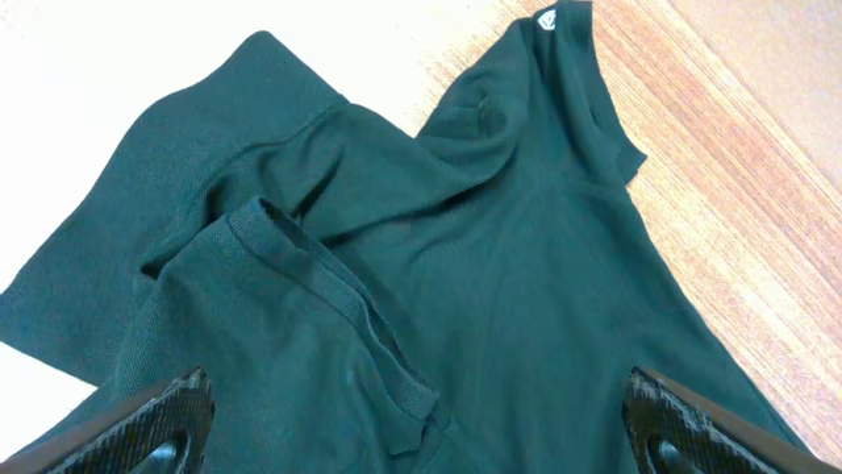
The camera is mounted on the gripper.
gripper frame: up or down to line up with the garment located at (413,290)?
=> down
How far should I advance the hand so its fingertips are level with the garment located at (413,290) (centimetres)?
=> 13.8
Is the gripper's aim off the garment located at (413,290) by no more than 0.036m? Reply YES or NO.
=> NO
